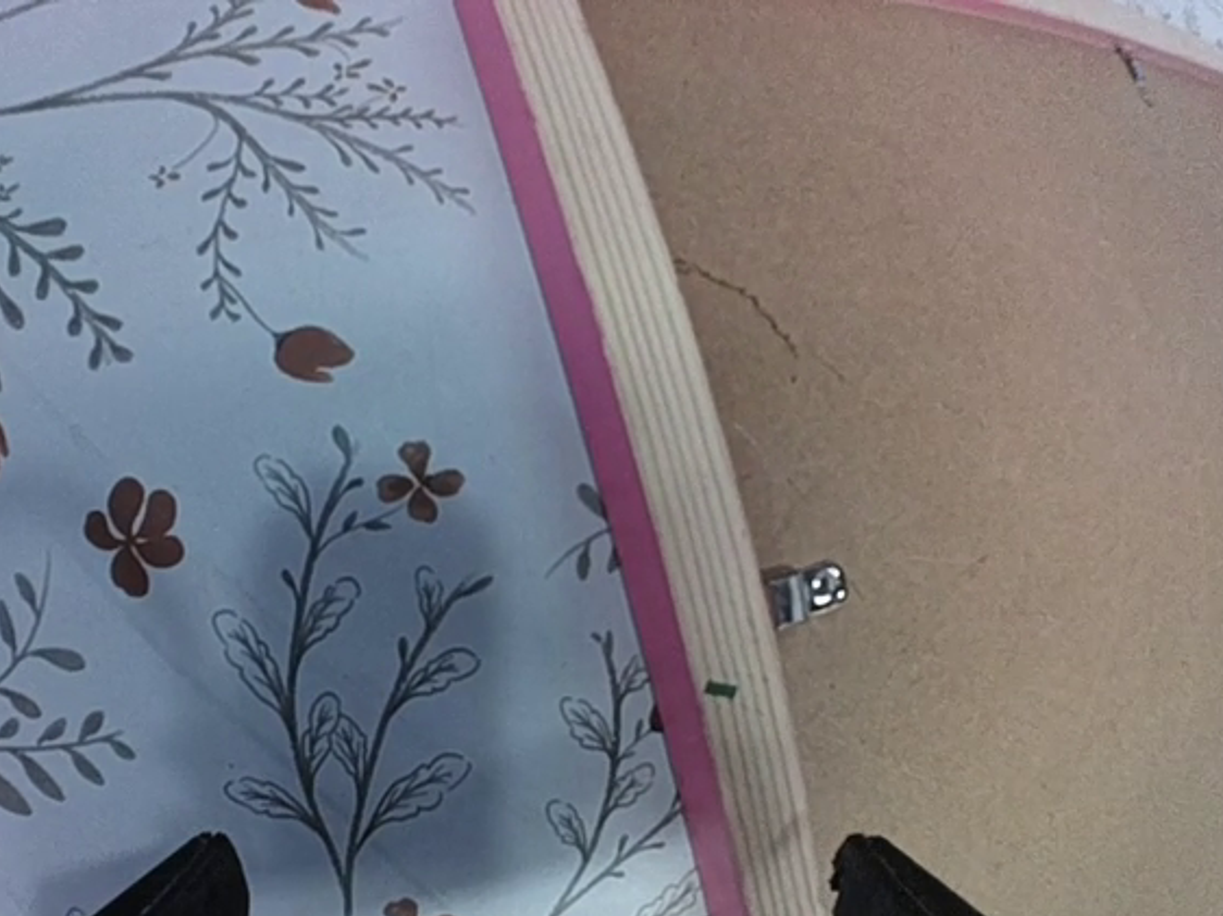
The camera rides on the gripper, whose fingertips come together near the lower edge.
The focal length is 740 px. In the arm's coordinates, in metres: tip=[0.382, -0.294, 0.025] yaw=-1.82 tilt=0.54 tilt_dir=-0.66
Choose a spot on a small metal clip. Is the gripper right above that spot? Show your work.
Small metal clip: pixel (810, 592)
Spot straight below the gripper: (507, 833)
Offset right in the picture ≈ 0.046 m
Offset up in the picture ≈ 0.039 m
Picture right, in the arm's axes = (cos(yaw), sin(yaw)) = (cos(-1.82), sin(-1.82)) = (-0.247, -0.969)
Picture up, in the arm's axes = (-sin(yaw), cos(yaw)) = (0.969, -0.247)
Move = offset right × picture right + offset up × picture up = 0.046 × (-0.247, -0.969) + 0.039 × (0.969, -0.247) = (0.026, -0.054) m
Goal = tip + move = (0.382, -0.294) + (0.026, -0.054) = (0.408, -0.348) m
Distance to move = √(0.026² + (-0.054)²) = 0.060 m
Lined up (within 0.02 m)? 0.060 ≥ 0.02, so no
